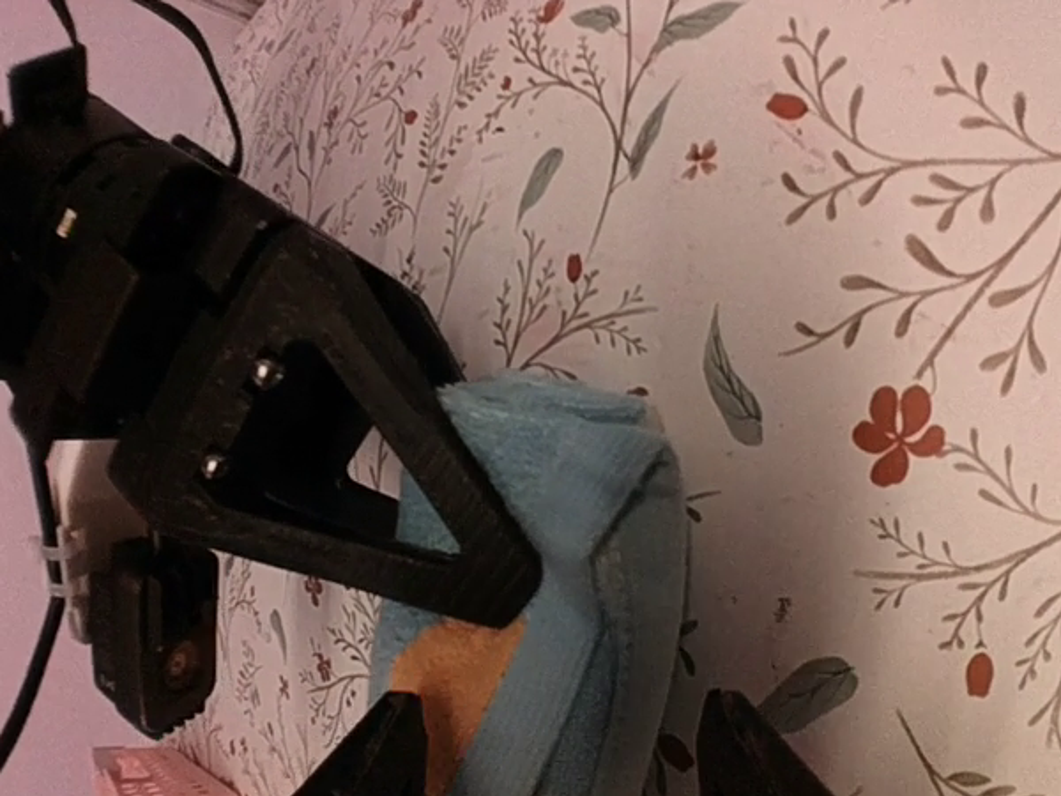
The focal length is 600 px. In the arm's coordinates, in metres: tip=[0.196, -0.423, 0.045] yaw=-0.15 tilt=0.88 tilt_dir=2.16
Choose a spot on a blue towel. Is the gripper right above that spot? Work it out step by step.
Blue towel: pixel (549, 770)
Going straight down, the gripper lands at: (562, 721)
Gap right in the image ≈ -0.002 m
Gap up in the image ≈ -0.010 m
Image right, in the arm's axes = (cos(yaw), sin(yaw)) = (cos(-0.15), sin(-0.15)) = (0.989, -0.149)
Image up, in the arm's axes = (-sin(yaw), cos(yaw)) = (0.149, 0.989)
Move = gap right · image right + gap up · image up = -0.002 · (0.989, -0.149) + (-0.010) · (0.149, 0.989) = (-0.003, -0.010) m
New position = tip + move = (0.196, -0.423) + (-0.003, -0.010) = (0.193, -0.433) m
Length of the move = √((-0.003)² + (-0.010)²) = 0.010 m
Lined up (within 0.02 m)? 0.010 < 0.02, so yes
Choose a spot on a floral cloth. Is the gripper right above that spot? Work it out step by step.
Floral cloth: pixel (826, 229)
Going straight down, the gripper lands at: (562, 721)
Gap right in the image ≈ 0.039 m
Gap up in the image ≈ 0.094 m
Image right, in the arm's axes = (cos(yaw), sin(yaw)) = (cos(-0.15), sin(-0.15)) = (0.989, -0.149)
Image up, in the arm's axes = (-sin(yaw), cos(yaw)) = (0.149, 0.989)
Move = gap right · image right + gap up · image up = 0.039 · (0.989, -0.149) + 0.094 · (0.149, 0.989) = (0.053, 0.087) m
New position = tip + move = (0.196, -0.423) + (0.053, 0.087) = (0.249, -0.336) m
Length of the move = √(0.053² + 0.087²) = 0.102 m
Lined up (within 0.02 m)? 0.102 ≥ 0.02, so no
